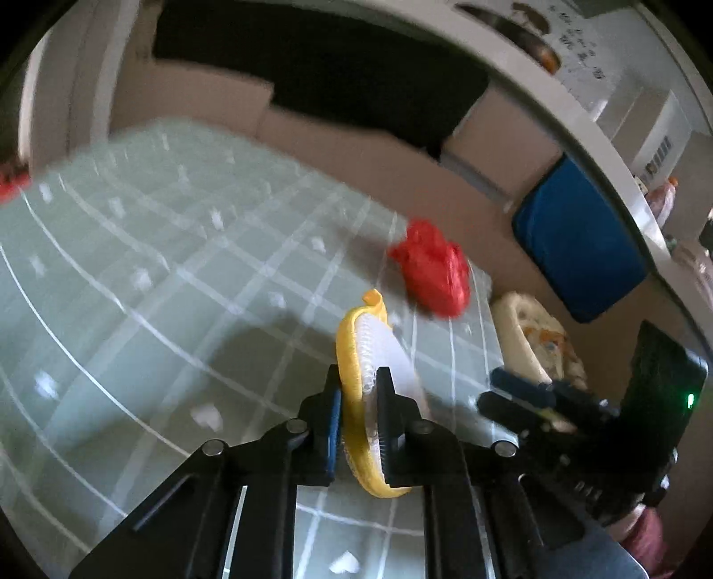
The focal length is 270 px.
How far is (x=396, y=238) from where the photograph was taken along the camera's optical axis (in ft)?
1.23

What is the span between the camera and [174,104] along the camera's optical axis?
0.34m

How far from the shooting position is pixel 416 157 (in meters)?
0.37

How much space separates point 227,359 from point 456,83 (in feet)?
1.38

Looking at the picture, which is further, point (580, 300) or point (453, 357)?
point (580, 300)

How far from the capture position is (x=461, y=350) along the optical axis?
276 mm

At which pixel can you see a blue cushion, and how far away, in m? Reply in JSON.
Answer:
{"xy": [579, 241], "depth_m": 0.369}

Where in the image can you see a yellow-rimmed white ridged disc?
(379, 356)

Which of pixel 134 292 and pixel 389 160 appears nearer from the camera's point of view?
pixel 134 292

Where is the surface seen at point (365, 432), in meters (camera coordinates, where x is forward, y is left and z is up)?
(0.100, -0.003, -0.052)

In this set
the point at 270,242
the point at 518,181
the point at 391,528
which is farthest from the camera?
the point at 518,181

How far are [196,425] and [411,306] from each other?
227 mm

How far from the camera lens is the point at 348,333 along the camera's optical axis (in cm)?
12.1

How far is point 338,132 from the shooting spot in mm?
365

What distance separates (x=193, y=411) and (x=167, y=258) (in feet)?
0.40

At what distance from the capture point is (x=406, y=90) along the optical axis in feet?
0.97

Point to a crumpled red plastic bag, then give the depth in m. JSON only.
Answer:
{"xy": [435, 272], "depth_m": 0.251}

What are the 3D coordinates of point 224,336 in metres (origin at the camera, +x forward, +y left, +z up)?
(0.162, 0.087, -0.023)

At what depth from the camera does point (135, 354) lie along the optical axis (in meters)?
0.12

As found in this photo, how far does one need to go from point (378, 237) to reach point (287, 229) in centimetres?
12.8
